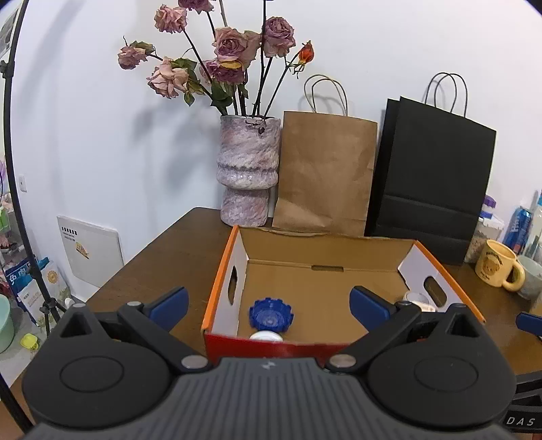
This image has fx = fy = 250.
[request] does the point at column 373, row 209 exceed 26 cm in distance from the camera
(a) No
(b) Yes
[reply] b
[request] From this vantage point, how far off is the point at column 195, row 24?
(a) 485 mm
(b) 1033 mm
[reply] a
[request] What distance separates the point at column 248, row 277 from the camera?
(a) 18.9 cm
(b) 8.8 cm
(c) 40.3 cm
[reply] c
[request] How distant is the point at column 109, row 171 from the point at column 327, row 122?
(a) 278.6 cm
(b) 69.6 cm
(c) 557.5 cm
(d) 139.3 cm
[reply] b
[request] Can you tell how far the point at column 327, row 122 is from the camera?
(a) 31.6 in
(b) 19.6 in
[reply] b
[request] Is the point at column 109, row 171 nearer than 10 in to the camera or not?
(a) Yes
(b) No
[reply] b
